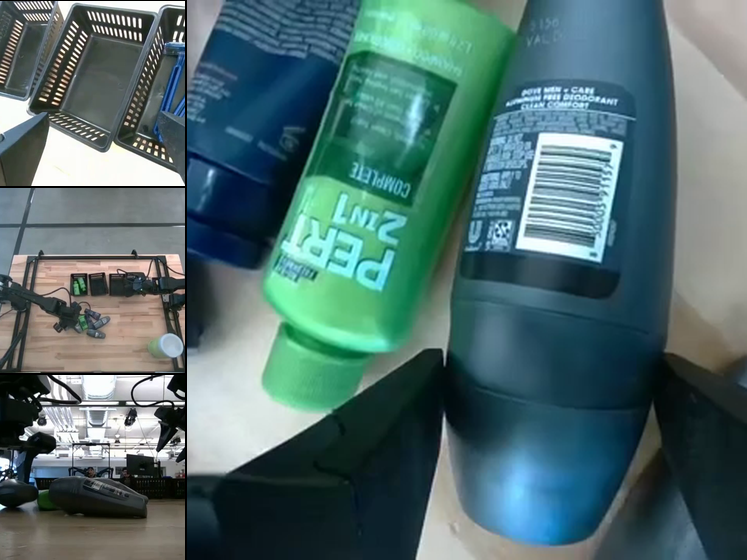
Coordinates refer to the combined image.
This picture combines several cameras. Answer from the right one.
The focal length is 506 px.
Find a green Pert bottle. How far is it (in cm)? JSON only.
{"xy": [383, 203], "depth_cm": 10.4}
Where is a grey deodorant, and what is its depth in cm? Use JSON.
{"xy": [556, 185], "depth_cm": 9.0}
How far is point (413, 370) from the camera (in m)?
0.093
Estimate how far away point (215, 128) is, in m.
0.112
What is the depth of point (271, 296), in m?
0.111
